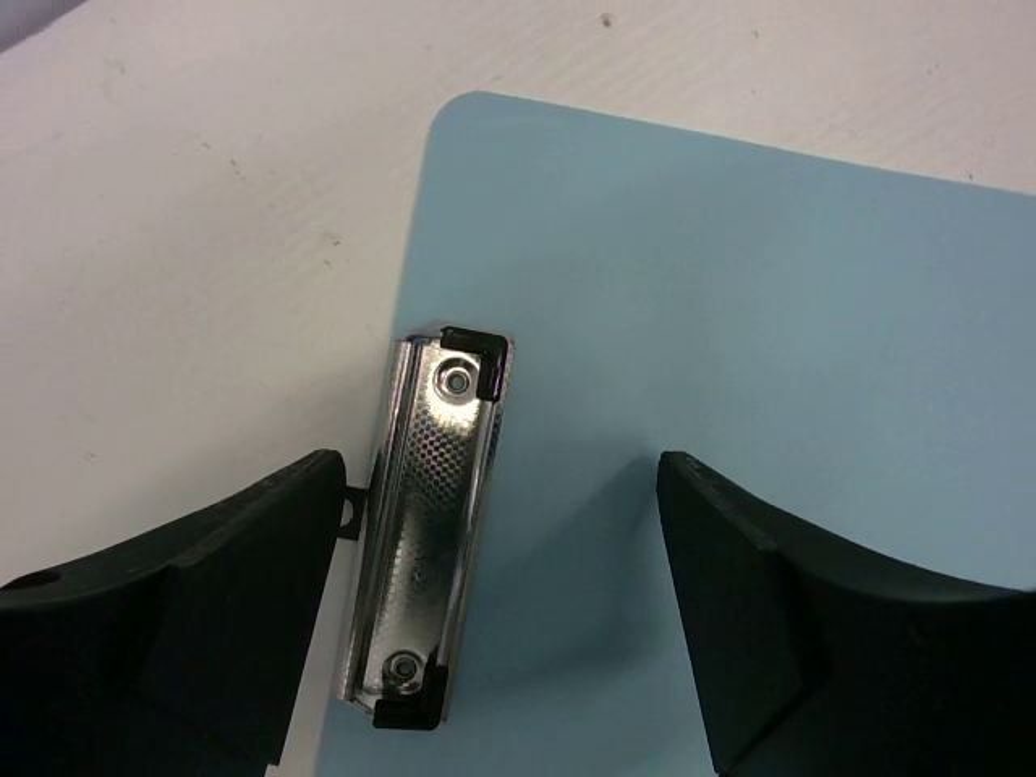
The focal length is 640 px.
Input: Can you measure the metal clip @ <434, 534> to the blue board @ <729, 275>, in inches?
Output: Approximately 3.7 inches.
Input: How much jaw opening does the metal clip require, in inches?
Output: Maybe 1.0 inches.
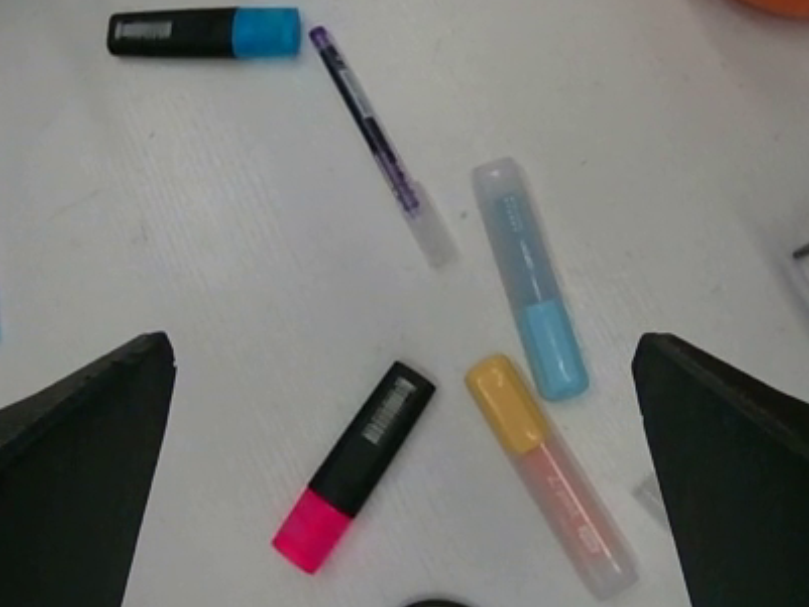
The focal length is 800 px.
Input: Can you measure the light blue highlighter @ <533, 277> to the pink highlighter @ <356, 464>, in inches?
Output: Approximately 4.8 inches.
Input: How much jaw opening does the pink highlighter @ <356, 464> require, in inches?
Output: Maybe 1.0 inches.
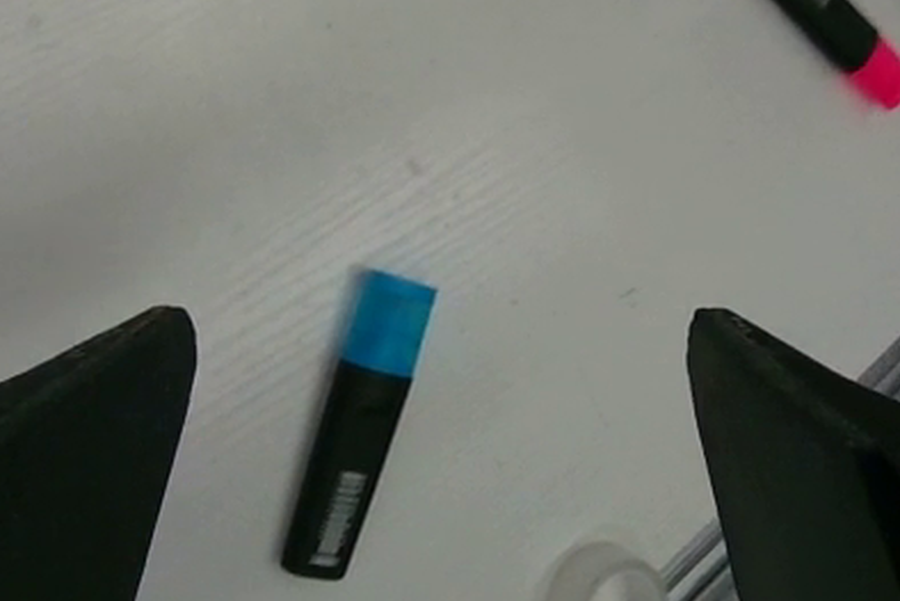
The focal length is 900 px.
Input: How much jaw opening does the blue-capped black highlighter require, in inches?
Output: Maybe 1.0 inches.
